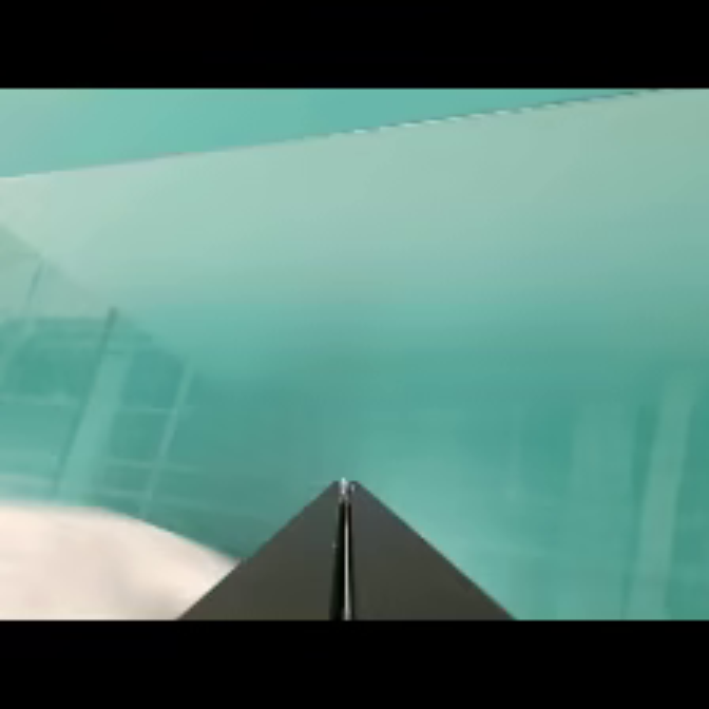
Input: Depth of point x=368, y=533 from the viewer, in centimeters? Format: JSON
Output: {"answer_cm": 13.6}
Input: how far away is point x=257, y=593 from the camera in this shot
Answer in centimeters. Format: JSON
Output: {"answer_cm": 11.1}
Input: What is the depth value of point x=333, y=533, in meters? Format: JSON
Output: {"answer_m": 0.138}
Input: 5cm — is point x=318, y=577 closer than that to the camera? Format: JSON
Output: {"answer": false}
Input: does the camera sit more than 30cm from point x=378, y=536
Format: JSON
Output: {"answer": false}
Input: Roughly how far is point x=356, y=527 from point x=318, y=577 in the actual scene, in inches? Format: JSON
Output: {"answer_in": 0.9}
